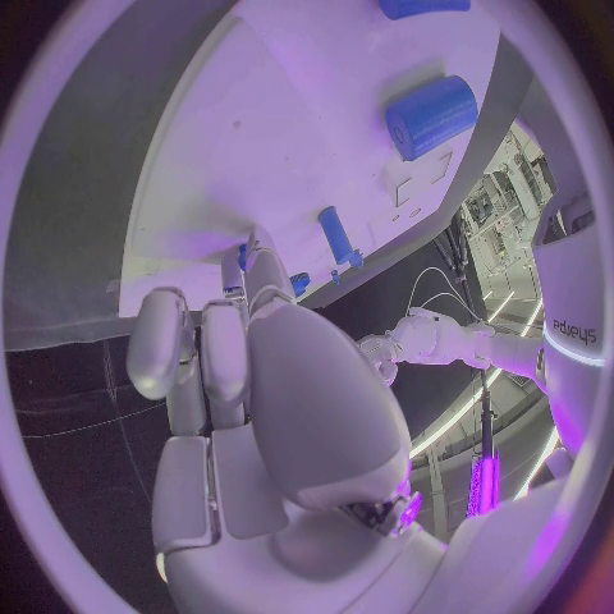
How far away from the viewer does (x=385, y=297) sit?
27.65 inches

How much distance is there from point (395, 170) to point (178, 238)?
183 mm

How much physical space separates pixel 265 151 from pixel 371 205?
0.142 metres

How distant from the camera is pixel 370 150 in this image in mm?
106

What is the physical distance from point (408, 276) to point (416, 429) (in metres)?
0.816

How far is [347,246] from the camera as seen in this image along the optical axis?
0.421 ft

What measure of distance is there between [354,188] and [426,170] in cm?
7.5

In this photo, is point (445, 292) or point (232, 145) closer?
point (232, 145)

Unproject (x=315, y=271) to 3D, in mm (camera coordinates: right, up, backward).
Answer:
(25, 49, -301)

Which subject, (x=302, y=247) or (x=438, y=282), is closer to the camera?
(x=302, y=247)

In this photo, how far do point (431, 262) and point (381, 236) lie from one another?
1.842 ft

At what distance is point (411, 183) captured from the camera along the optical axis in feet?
0.420

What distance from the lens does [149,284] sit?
122mm

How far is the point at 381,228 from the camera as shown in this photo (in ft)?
0.797

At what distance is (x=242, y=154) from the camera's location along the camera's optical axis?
0.077 meters

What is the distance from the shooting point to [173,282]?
0.140 m

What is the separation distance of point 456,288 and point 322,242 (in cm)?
76.3

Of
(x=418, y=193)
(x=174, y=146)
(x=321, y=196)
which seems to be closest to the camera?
(x=174, y=146)

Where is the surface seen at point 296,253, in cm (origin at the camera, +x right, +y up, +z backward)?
(-0.6, 5.2, -21.1)

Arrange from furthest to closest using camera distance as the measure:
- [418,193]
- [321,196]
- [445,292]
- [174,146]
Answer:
[445,292] > [418,193] > [321,196] > [174,146]

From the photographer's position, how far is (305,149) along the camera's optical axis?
9.0cm

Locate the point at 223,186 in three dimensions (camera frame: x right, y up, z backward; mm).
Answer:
(-47, 58, -88)

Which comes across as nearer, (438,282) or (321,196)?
(321,196)
